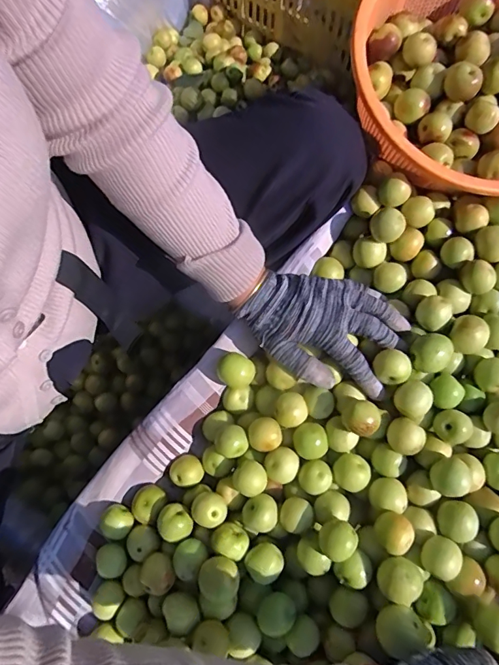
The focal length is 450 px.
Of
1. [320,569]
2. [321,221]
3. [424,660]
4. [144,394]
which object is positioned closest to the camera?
[424,660]

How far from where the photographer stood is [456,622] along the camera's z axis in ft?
1.294

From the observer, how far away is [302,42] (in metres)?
0.857

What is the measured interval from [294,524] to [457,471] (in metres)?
0.147

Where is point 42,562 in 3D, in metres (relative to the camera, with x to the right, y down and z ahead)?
(-0.205, 0.227, 0.450)

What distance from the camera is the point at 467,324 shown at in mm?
412

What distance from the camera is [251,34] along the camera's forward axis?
2.974ft

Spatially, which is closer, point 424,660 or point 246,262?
point 424,660

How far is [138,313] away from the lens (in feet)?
1.776

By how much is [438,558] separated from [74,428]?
0.508m

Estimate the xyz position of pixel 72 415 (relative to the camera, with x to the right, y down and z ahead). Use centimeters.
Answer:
(-26.5, 12.4, 68.1)

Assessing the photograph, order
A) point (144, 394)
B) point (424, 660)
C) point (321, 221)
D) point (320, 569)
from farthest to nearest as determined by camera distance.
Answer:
point (144, 394) > point (321, 221) > point (320, 569) > point (424, 660)

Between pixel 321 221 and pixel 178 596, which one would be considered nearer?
pixel 178 596

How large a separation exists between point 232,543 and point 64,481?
36.5cm

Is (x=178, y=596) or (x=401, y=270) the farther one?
(x=401, y=270)

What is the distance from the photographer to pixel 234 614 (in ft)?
1.303

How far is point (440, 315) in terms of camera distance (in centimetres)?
42.3

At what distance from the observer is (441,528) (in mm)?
395

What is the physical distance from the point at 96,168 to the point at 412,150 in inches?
11.03

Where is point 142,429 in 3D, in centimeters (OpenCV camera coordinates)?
(-10.8, 9.7, 45.5)

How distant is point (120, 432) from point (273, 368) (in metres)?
0.343

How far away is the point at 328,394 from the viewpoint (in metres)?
0.434

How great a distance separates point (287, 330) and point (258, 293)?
47 mm
